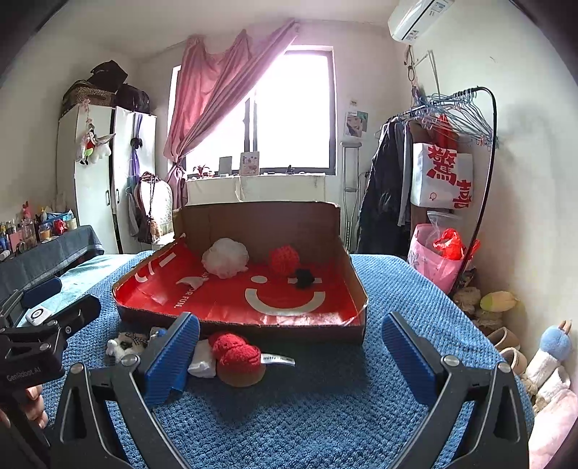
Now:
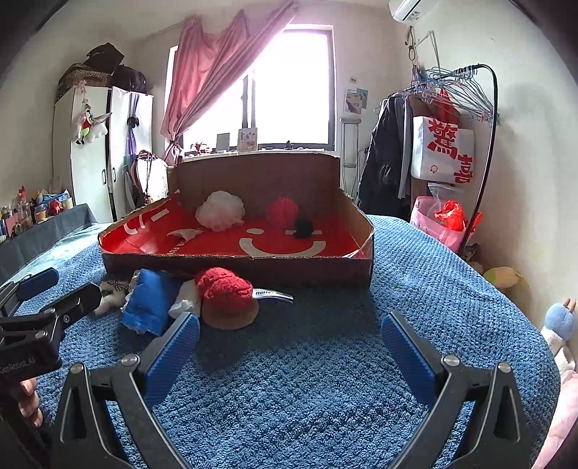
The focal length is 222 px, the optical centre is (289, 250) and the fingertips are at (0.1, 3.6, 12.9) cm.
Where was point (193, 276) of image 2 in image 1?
[207, 337]
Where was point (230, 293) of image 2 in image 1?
[242, 361]
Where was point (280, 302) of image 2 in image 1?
[285, 366]
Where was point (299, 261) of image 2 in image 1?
[301, 329]
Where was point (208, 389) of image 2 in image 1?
[228, 437]
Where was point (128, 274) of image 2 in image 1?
[144, 327]
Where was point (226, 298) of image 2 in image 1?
[238, 365]
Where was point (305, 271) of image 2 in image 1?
[305, 336]
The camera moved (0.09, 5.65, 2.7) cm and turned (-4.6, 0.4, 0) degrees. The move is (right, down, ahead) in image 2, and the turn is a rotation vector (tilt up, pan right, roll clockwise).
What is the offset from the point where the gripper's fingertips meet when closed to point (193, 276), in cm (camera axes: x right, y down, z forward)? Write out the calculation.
Match in image 1: (207, 337)
Lens distortion: too large to triangulate
Depth ≈ 22.2 cm
Right of the camera ≈ -10.4 cm
Down from the camera ≈ 2.8 cm
Offset = (right, down, depth) - fingertips = (-10.4, 2.8, 22.2) - (0.1, 3.6, 12.9) = (-10.5, -0.8, 9.3) cm
If I closed now, would that point be between the fingertips? no
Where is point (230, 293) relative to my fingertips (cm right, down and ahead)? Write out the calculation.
Match in image 1: (242, 361)
Lens distortion: too large to triangulate
Depth ≈ 17.0 cm
Right of the camera ≈ -4.8 cm
Down from the camera ≈ 3.4 cm
Offset = (right, down, depth) - fingertips = (-4.8, 3.4, 17.0) - (0.1, 3.6, 12.9) = (-4.9, -0.2, 4.1) cm
If I closed now, would that point be between the fingertips? no
